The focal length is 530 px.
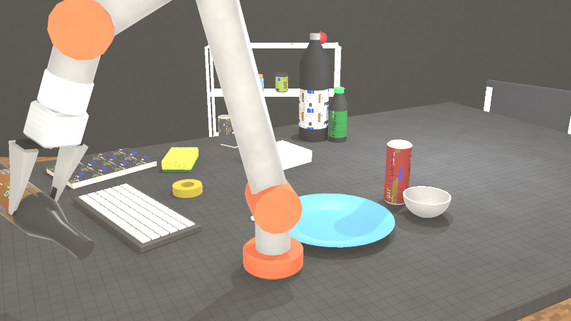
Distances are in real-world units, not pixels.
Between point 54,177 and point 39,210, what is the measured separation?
0.221ft

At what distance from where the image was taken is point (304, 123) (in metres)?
1.568

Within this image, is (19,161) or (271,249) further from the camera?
(271,249)

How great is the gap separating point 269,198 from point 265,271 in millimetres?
127

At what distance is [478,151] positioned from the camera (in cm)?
148.8

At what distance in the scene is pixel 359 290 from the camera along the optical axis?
2.750 ft

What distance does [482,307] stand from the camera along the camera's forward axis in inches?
31.22

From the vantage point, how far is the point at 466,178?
1.294 meters

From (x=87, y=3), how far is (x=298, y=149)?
816 millimetres

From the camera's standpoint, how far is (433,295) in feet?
2.706

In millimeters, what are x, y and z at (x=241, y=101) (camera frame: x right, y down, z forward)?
(-64, -86, 777)

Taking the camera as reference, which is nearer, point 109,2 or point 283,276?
point 109,2

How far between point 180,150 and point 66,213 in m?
0.373

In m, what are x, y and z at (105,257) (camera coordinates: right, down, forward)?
(-0.317, 0.171, 0.936)

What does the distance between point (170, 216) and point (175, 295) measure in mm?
254

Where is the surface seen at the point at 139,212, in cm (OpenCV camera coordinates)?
(-29.6, 10.5, 107.4)

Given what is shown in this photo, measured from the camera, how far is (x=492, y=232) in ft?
3.365

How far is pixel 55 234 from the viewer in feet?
2.435

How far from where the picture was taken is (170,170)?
1337 millimetres

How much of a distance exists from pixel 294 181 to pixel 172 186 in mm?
290

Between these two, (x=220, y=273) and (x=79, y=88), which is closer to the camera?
(x=79, y=88)
